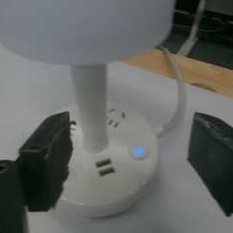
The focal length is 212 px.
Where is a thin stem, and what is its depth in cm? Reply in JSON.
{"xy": [90, 110], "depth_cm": 15.1}
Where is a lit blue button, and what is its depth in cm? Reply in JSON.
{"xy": [139, 151], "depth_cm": 18.6}
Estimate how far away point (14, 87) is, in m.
0.29
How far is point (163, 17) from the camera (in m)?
0.09
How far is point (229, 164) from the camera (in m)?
0.07
